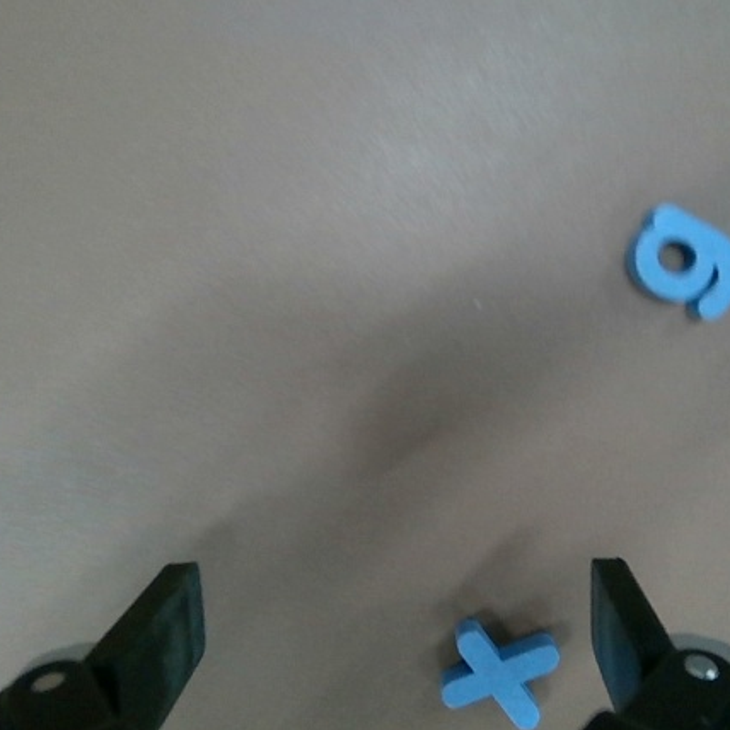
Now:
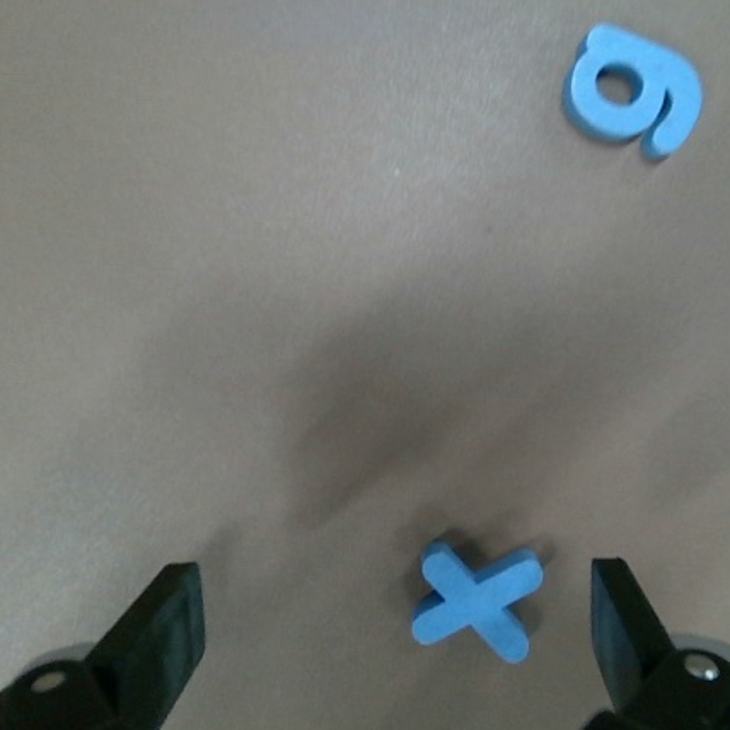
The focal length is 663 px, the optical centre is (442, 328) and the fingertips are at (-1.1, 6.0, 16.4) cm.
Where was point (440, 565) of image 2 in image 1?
[473, 642]
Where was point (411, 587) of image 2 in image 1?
[443, 656]
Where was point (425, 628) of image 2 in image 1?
[453, 694]
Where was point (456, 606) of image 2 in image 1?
[482, 678]
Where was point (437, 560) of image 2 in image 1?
[470, 637]
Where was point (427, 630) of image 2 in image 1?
[454, 695]
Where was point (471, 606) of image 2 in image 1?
[495, 679]
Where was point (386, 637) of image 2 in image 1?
[417, 696]
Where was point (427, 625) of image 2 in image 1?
[455, 691]
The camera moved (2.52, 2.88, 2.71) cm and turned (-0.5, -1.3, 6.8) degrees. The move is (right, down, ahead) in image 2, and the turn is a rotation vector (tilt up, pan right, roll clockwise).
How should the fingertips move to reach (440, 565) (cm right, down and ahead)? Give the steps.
Same point in image 1: (473, 642)
Lens distortion: small
With the camera's turn undone = (473, 642) rotated by (0.5, 1.3, -6.8) degrees = (524, 629)
Parallax in x = 524 - 440 = 84 px
Pixels from centre = 524 - 442 = 82 px
Depth = (focal length · move right - pixels from centre · move ahead) / parallax = (663 · 2.52 - 82 · 2.71) / 84 = (1670.76 - 222.22) / 84 = 1448.54 / 84 = 17.2 cm
Right of the camera = (x - centre x) · depth / focal length = (440 - 442) · 17.2 / 663 = -0.1 cm
Down from the camera = (y - centre y) · depth / focal length = (565 - 328) · 17.2 / 663 = 6.1 cm
From the fingertips = (right, down, depth) - fingertips = (-0.1, 6.1, 17.2) - (-1.1, 6.0, 16.4) = (1.0, 0.1, 0.8) cm
Between the fingers? maybe
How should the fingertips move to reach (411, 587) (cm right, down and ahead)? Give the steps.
Same point in image 1: (443, 656)
Lens distortion: small
With the camera's turn undone = (443, 656) rotated by (0.5, 1.3, -6.8) degrees = (496, 646)
Parallax in x = 496 - 411 = 85 px
Pixels from centre = 496 - 442 = 54 px
Depth = (focal length · move right - pixels from centre · move ahead) / parallax = (663 · 2.52 - 54 · 2.71) / 85 = (1670.76 - 146.34) / 85 = 1524.42 / 85 = 17.9 cm
Right of the camera = (x - centre x) · depth / focal length = (411 - 442) · 17.9 / 663 = -0.8 cm
Down from the camera = (y - centre y) · depth / focal length = (587 - 328) · 17.9 / 663 = 7.0 cm
From the fingertips = (right, down, depth) - fingertips = (-0.8, 7.0, 17.9) - (-1.1, 6.0, 16.4) = (0.3, 1.0, 1.5) cm
Between the fingers? maybe
